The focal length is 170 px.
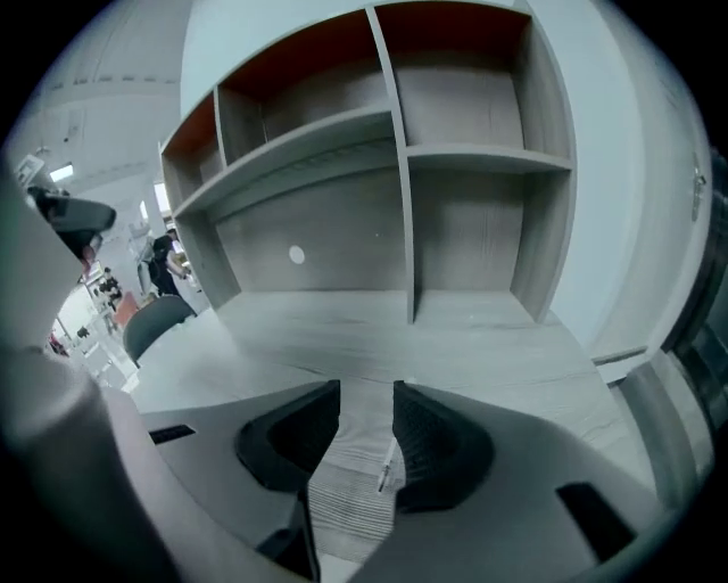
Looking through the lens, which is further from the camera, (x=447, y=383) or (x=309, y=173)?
(x=309, y=173)

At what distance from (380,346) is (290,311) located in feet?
0.840

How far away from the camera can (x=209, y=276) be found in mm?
445

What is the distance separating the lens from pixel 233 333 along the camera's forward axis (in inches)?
14.11

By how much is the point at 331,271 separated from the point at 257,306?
24.5cm

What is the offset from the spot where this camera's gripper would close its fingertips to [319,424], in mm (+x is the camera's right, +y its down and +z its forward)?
(-17, 16, -29)

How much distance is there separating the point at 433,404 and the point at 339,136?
345 mm

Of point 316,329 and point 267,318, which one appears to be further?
point 267,318

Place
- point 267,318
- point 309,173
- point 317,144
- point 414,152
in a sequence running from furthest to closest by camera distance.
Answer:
point 267,318
point 309,173
point 317,144
point 414,152

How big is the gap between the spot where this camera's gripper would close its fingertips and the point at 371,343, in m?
0.172

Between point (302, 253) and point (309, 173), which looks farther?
point (302, 253)

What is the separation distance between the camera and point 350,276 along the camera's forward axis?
44.0cm

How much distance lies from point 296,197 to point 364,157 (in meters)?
0.184

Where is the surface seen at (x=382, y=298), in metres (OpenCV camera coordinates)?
(0.042, 0.011, 0.393)

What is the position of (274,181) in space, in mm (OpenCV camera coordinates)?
(-213, -267, 337)

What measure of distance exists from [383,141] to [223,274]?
61.7 cm

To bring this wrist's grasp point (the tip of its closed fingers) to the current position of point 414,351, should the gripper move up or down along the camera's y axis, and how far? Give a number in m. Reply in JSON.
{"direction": "down", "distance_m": 0.033}

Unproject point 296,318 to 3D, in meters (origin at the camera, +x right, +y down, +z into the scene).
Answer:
(-0.156, 0.055, 0.375)

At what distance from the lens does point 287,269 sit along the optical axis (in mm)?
479

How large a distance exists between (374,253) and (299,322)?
0.755ft

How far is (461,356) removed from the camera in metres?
0.218

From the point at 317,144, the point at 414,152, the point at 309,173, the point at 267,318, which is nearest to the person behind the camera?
the point at 414,152

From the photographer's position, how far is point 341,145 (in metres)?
0.254

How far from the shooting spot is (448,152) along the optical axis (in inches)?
6.47

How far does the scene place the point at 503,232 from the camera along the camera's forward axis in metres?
0.292

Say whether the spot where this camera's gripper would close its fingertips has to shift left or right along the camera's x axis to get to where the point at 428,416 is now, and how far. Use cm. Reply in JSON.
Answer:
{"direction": "right", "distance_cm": 3.4}

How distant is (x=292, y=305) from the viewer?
16.91 inches
